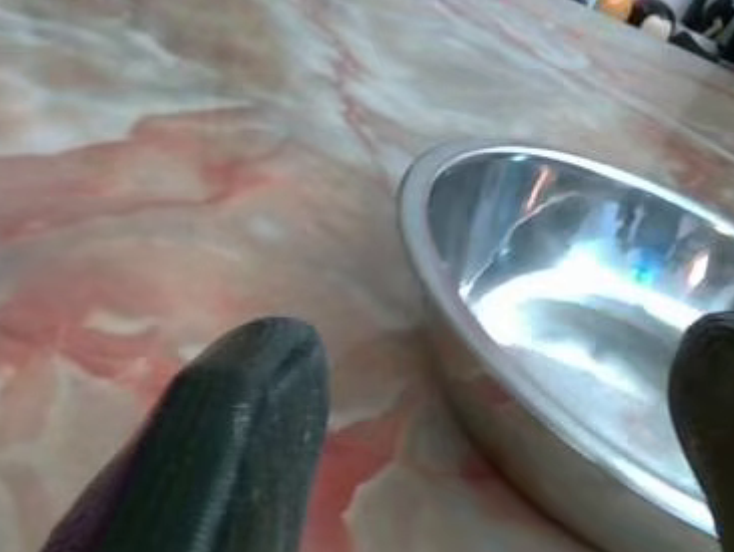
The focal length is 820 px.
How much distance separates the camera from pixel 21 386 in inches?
7.08

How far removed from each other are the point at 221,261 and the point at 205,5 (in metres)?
0.221

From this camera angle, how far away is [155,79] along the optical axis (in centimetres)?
32.6

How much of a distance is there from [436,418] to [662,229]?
12.1 cm

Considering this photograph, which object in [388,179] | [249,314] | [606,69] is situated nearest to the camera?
[249,314]

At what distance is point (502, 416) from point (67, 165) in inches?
6.18

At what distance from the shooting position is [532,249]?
0.886ft

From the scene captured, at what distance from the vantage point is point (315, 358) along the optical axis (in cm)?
10.0

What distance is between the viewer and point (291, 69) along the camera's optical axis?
1.268ft

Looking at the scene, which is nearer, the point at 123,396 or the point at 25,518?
the point at 25,518

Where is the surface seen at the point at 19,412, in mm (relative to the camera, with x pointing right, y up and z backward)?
(-71, -28, -174)

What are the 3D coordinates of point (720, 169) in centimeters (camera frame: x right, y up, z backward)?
(23.4, 7.0, -52.4)

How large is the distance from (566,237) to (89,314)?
15.6 centimetres

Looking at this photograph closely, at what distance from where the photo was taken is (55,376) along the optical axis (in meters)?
0.185

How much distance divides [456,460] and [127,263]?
10.2 centimetres

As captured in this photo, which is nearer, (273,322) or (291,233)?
(273,322)

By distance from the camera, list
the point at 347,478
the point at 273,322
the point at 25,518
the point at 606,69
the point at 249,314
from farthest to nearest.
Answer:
the point at 606,69 > the point at 249,314 > the point at 347,478 > the point at 25,518 > the point at 273,322

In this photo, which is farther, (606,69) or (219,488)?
(606,69)

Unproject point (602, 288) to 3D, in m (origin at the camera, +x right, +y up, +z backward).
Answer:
(0.082, -0.004, -0.279)

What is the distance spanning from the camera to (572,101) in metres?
0.521

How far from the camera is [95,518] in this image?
0.216ft

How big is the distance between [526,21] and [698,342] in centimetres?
63.1

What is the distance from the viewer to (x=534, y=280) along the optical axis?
269 mm
